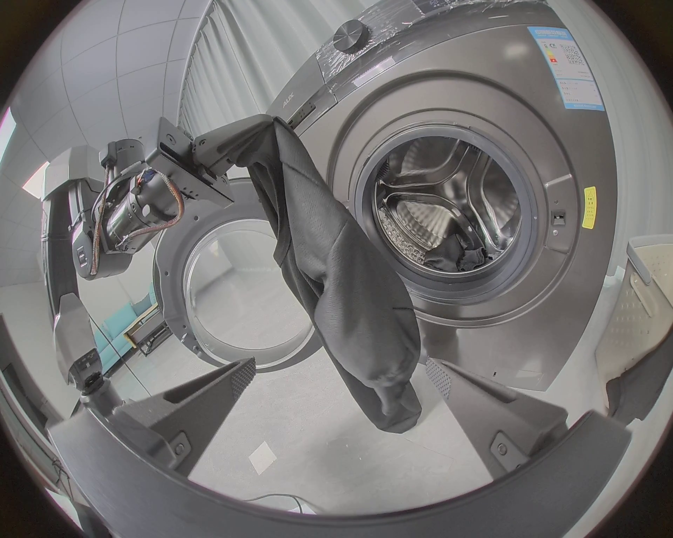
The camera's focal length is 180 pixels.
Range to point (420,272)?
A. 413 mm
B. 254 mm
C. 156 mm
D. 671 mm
A. 413 mm
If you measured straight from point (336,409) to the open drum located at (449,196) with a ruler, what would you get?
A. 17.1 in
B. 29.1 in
B. 29.1 in
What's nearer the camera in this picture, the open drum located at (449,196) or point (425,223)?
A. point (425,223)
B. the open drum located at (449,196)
B. the open drum located at (449,196)
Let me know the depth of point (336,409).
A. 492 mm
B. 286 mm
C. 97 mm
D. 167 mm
A. 492 mm
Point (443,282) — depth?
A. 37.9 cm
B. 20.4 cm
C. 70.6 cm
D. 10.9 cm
A. 37.9 cm
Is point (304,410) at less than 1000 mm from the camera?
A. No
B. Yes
B. Yes
